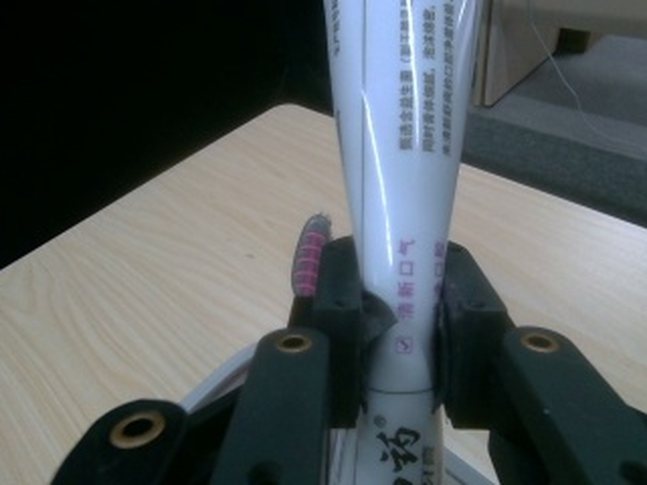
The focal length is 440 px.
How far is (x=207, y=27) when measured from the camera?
24.43 inches

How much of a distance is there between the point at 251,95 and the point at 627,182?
1220mm

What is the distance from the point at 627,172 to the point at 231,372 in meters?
1.562

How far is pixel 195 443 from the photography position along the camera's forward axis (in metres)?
0.063

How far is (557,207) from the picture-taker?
1.192 feet

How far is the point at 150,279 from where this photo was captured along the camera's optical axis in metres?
0.384

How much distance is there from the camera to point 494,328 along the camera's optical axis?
0.241ft

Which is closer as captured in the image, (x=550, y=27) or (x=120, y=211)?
(x=120, y=211)

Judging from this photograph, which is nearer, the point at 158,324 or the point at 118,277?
the point at 158,324

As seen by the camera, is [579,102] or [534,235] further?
[579,102]

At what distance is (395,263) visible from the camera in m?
0.080

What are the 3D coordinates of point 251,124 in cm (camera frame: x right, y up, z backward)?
(-8.7, 14.5, -54.5)

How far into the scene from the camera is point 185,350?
32.6 cm

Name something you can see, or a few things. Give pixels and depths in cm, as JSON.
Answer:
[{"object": "tube", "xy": [403, 152], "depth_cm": 7.8}]

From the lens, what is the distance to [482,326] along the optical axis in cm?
7.3

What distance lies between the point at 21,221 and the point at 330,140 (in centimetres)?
38.7

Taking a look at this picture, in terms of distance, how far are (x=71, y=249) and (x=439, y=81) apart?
44.2cm

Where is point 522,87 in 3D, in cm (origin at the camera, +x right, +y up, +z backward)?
(82.9, 64.3, -177.2)
